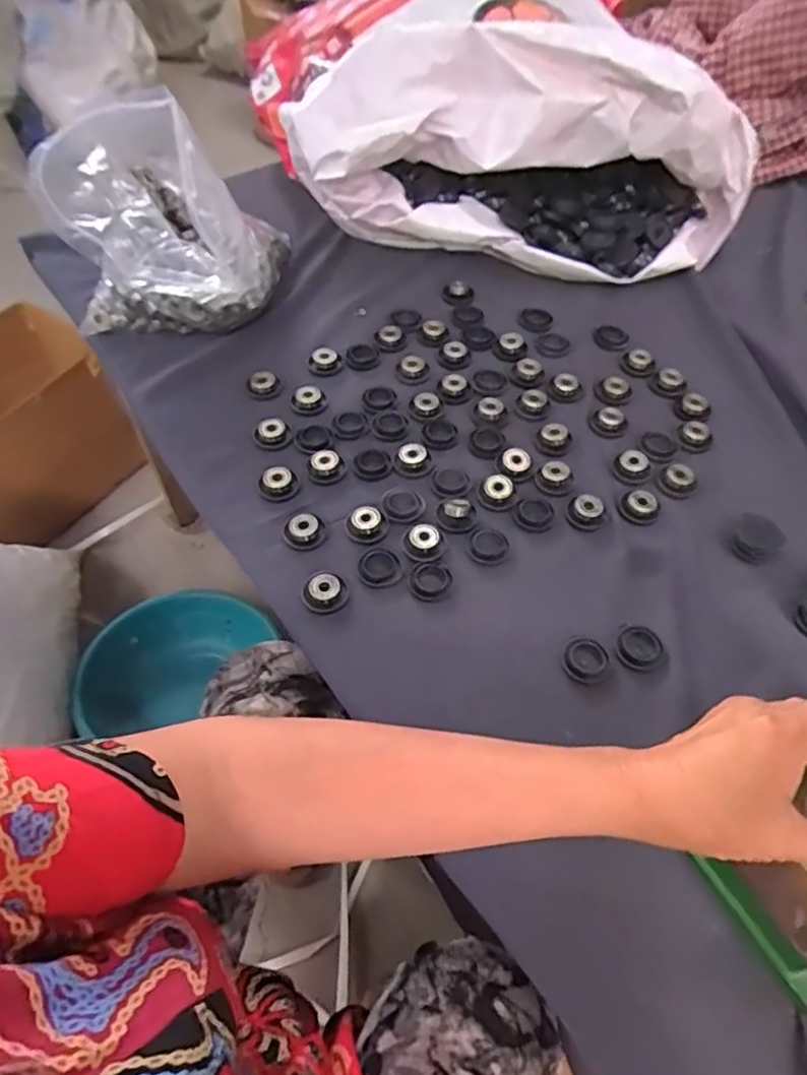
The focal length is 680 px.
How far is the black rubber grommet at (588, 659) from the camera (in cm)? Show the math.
Edges: (586, 638), (586, 685)
Actual size ~ 3.3 cm
Apparent size = 685 - 638 = 47 px
Distance from the camera = focal length * actual size / apparent size = 680 * 3.3 / 47 = 47.7 cm
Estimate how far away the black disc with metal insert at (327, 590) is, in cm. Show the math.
Edges: (302, 593), (347, 593)
Actual size ~ 3.3 cm
Apparent size = 347 - 302 = 45 px
Distance from the camera = focal length * actual size / apparent size = 680 * 3.3 / 45 = 49.9 cm
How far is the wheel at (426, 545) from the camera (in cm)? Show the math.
Edges: (402, 543), (444, 543)
Actual size ~ 3.2 cm
Apparent size = 444 - 402 = 42 px
Distance from the camera = focal length * actual size / apparent size = 680 * 3.2 / 42 = 51.8 cm
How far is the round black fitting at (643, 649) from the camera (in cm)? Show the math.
Edges: (615, 649), (664, 649)
Actual size ~ 3.4 cm
Apparent size = 664 - 615 = 49 px
Distance from the camera = focal length * actual size / apparent size = 680 * 3.4 / 49 = 47.2 cm
